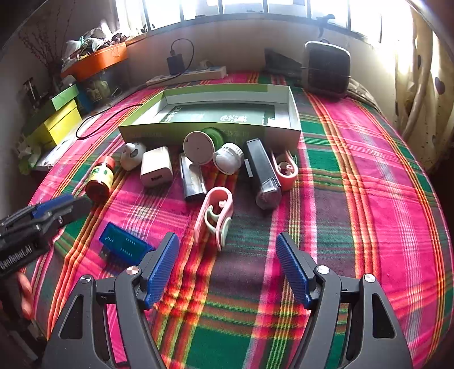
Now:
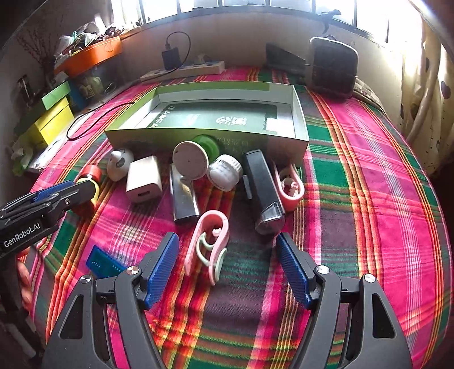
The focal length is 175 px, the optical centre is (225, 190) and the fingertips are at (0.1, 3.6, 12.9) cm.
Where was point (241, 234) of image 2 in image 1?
[244, 208]
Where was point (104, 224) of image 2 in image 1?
[118, 207]
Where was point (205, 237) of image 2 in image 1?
[212, 209]
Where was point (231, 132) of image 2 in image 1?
[233, 125]
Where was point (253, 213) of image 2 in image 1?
[253, 190]
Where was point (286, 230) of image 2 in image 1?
[283, 205]
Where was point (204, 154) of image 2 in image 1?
[211, 141]
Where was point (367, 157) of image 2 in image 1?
[359, 148]
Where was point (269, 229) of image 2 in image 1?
[268, 204]
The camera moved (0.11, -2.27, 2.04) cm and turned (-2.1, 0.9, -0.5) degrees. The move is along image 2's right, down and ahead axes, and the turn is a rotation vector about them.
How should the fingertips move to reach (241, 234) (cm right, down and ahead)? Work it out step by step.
Same point in image 1: (244, 208)
Lens distortion: small
With the camera's turn undone = (244, 208) rotated by (2.1, -0.9, 0.5) degrees = (241, 202)
Shift in y = 202 − 234 = -32 px
Pixels from centre = 202 − 190 = 12 px
Depth = (focal length × move down − pixels from centre × move ahead) ÷ shift = (175 × (-2.27) − 12 × 2.04) ÷ (-32) = (-397.25 − 24.48) ÷ (-32) = -421.73 ÷ (-32) = 13.2 cm
Right of the camera = (x − centre x) × depth ÷ focal length = (241 − 225) × 13.2 ÷ 175 = 1.2 cm
Down from the camera = (y − centre y) × depth ÷ focal length = (234 − 190) × 13.2 ÷ 175 = 3.3 cm
Offset = (right, down, depth) − fingertips = (1.2, 3.3, 13.2) − (0.1, 3.6, 12.9) = (1.1, -0.3, 0.3) cm
Between the fingers? yes
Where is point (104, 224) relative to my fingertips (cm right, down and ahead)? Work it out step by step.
Same point in image 1: (118, 207)
Lens distortion: too large to triangulate
Depth ≈ 14.0 cm
Right of the camera ≈ -12.0 cm
Down from the camera ≈ 3.4 cm
Offset = (right, down, depth) − fingertips = (-12.0, 3.4, 14.0) − (0.1, 3.6, 12.9) = (-12.1, -0.2, 1.1) cm
Between the fingers? no
